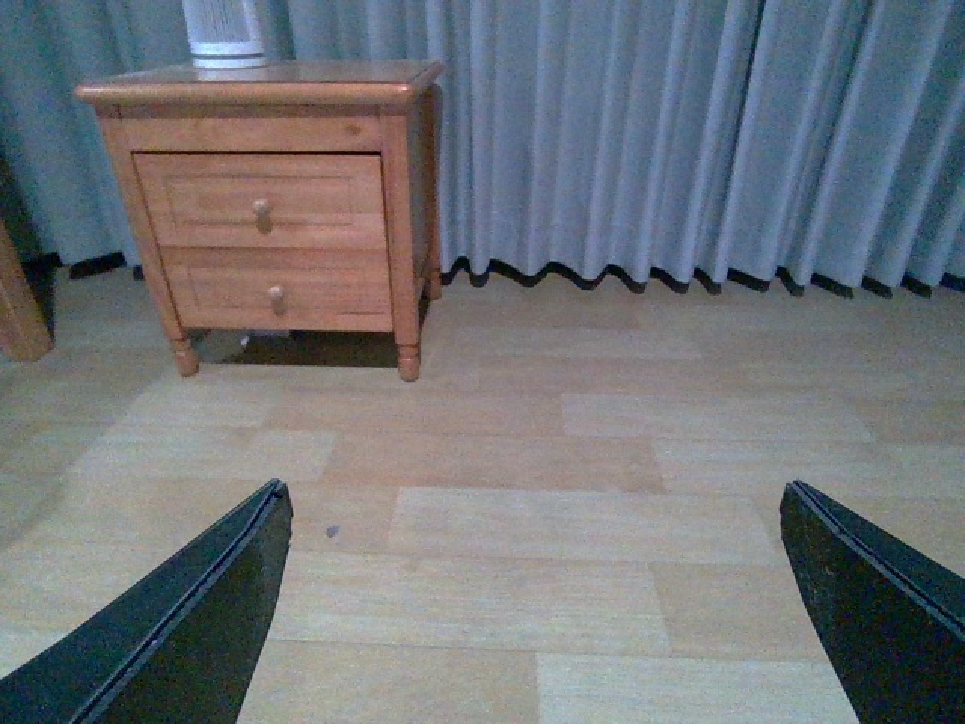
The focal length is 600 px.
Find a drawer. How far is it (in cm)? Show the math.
Position in the image: (208, 199)
Endpoints: (146, 199), (383, 202)
Size in pixels = √((383 - 146)² + (202 - 199)²) = 237 px
True size ≈ 36.6 cm
Depth = focal length · true size / size in pixels = 600 · 36.6 / 237 = 92.7 cm
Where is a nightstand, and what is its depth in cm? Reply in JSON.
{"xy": [276, 181], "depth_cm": 88.9}
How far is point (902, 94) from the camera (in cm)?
107.5
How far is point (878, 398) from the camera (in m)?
1.060
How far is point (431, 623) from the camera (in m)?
0.675
